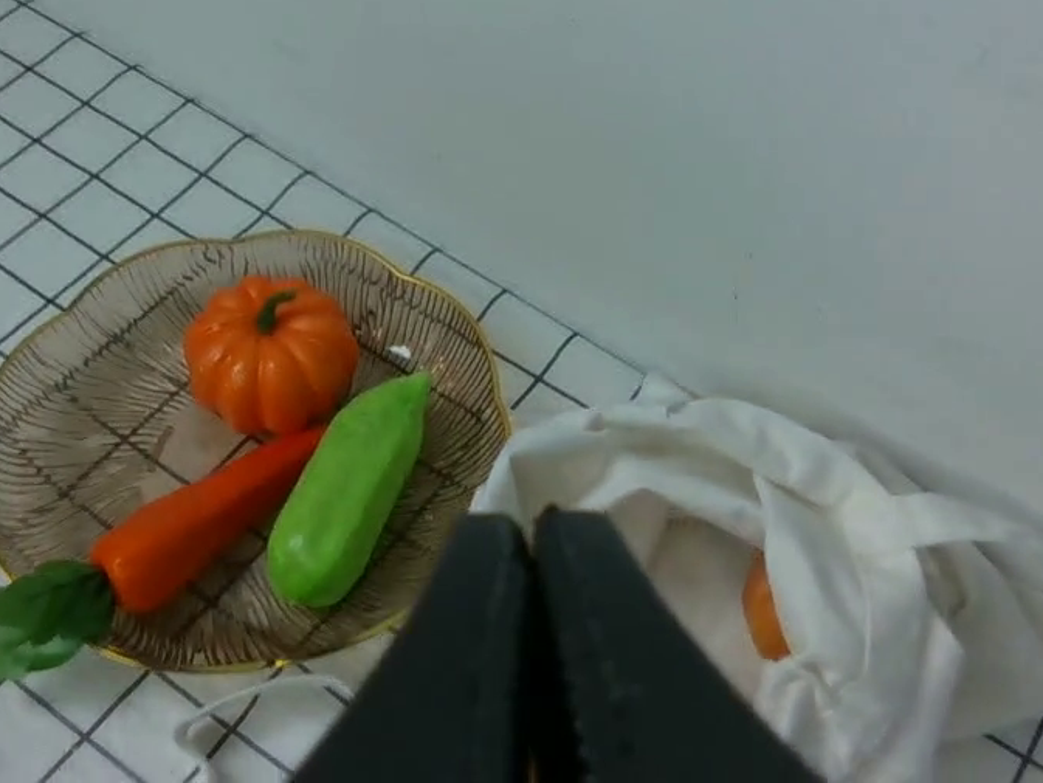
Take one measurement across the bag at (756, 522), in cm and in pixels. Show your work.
True size ≈ 21.0 cm
Endpoints: (607, 408), (1017, 722)
Size in pixels = √((1017 - 607)² + (722 - 408)²) = 516 px
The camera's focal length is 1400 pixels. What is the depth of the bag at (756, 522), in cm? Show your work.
Distance from the camera = focal length · true size / size in pixels = 1400 · 21.0 / 516 = 57.0 cm
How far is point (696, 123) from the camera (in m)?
0.604
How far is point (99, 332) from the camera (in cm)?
72.3
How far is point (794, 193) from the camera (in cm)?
59.4
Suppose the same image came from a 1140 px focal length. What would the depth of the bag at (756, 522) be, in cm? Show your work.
Distance from the camera = focal length · true size / size in pixels = 1140 · 21.0 / 516 = 46.4 cm
